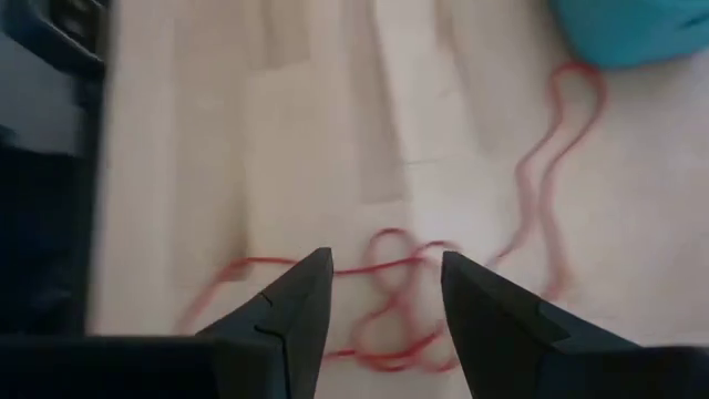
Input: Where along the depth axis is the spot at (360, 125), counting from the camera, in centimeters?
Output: 21.7 cm
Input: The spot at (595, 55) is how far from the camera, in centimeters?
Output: 20.2 cm
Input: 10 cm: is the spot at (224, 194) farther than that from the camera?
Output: Yes
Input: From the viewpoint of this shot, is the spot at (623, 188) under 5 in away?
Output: No
